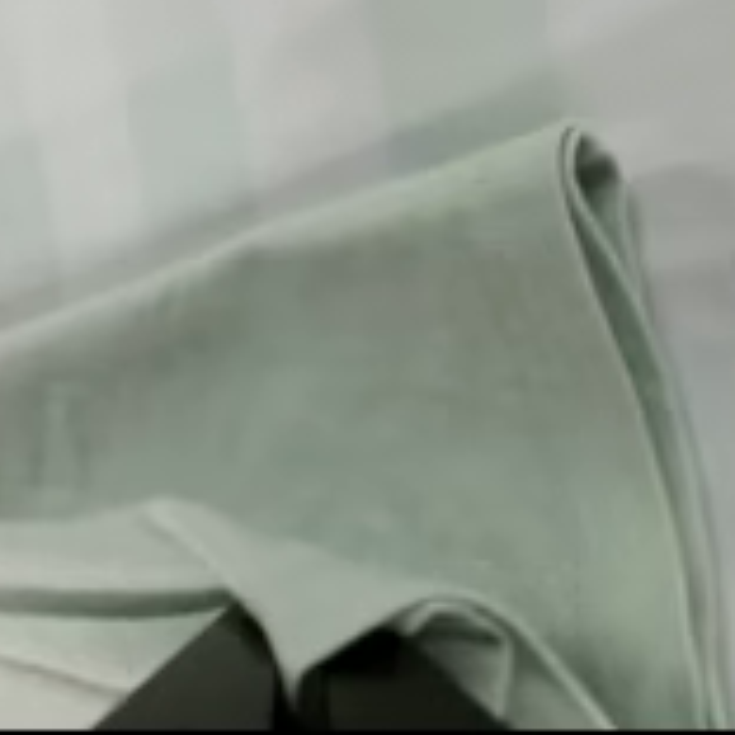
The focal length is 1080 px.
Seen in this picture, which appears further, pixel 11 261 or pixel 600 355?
pixel 11 261

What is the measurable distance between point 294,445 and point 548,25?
0.330ft

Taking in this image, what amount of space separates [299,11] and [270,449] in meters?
0.10

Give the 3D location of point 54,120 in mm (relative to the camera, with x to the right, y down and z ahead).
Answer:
(-84, -67, 287)

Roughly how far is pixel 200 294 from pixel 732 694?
0.13 metres

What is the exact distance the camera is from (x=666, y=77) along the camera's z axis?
0.18m

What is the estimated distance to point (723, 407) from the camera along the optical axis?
0.19 metres

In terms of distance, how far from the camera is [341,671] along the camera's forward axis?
0.487ft

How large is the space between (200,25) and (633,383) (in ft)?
0.42

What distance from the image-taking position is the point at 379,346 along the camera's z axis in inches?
8.75

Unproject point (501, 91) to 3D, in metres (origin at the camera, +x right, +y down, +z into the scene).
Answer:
(0.025, -0.051, 0.204)

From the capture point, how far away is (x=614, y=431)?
20.1 centimetres

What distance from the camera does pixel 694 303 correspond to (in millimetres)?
191

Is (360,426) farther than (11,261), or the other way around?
(11,261)

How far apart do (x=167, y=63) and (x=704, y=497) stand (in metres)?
0.16

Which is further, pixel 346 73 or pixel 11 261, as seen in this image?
pixel 11 261

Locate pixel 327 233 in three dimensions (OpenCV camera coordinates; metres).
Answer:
(-0.008, -0.028, 0.222)

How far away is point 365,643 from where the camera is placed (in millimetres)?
158

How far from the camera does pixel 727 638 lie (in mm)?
198

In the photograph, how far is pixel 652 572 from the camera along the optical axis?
20.0 cm
